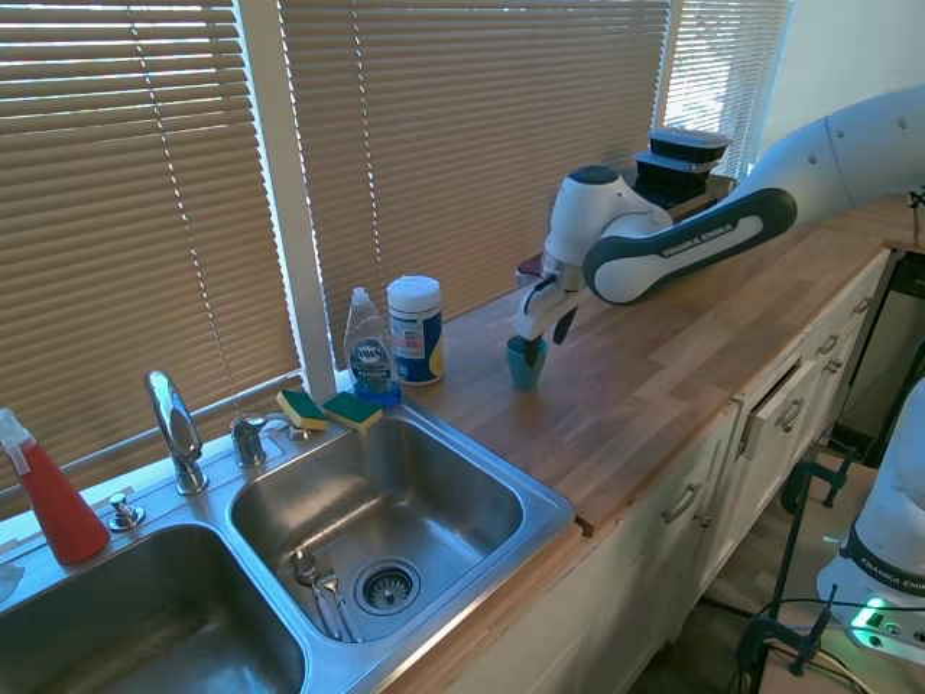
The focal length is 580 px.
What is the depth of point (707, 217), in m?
0.686
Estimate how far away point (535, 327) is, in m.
0.910
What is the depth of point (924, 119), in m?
0.584
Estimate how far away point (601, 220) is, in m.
0.820
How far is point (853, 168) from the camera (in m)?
0.623
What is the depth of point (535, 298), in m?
0.883
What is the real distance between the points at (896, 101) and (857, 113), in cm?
3.4
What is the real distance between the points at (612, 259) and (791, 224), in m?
0.203
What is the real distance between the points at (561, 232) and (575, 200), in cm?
5.4
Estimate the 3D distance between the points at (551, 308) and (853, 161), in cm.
43.1
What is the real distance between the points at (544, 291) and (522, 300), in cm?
3.6
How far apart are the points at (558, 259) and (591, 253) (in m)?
0.106
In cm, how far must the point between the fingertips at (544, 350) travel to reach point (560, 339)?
4.1
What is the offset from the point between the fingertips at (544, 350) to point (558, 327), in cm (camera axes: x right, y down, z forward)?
2.7, -4.2, 0.5
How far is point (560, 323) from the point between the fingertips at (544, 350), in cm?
5.7
